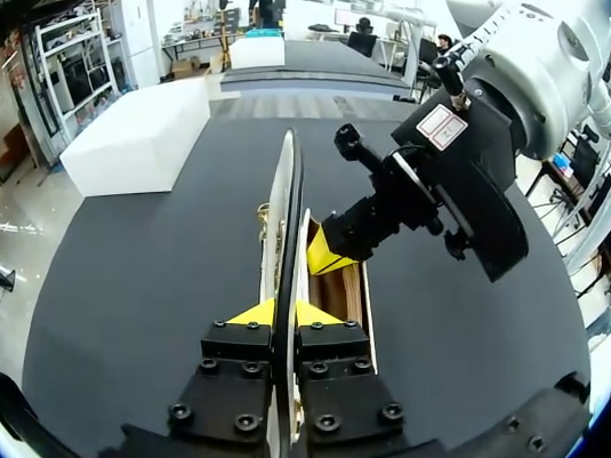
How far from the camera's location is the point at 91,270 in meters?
0.327

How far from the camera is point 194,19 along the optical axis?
10.322 feet

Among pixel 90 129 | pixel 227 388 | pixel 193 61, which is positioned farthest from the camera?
pixel 193 61

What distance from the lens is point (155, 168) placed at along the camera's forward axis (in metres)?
0.422

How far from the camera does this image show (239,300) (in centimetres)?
33.5

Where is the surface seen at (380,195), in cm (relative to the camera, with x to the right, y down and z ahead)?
(5.3, -2.3, 16.4)

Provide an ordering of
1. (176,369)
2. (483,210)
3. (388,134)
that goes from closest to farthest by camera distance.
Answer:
(483,210) < (176,369) < (388,134)

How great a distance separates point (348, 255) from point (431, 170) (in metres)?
0.096

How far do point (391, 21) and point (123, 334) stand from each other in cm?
569.7

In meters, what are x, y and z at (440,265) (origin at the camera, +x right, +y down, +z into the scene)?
(0.248, 0.069, 0.392)

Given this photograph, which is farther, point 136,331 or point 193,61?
point 193,61

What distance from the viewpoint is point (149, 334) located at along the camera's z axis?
28.1 centimetres

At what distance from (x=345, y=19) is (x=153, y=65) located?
388.2cm

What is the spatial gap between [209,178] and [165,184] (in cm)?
10.3

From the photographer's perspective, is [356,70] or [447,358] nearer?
[447,358]

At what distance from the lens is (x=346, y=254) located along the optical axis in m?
0.194

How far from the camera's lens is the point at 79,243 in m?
0.357

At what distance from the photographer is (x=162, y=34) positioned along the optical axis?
3092 millimetres

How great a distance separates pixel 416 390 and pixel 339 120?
732mm

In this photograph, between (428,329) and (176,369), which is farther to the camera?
(428,329)

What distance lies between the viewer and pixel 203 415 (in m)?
0.047

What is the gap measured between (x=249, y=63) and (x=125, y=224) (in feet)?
4.064

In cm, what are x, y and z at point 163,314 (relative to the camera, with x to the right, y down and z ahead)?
(-21.1, 13.4, 30.5)
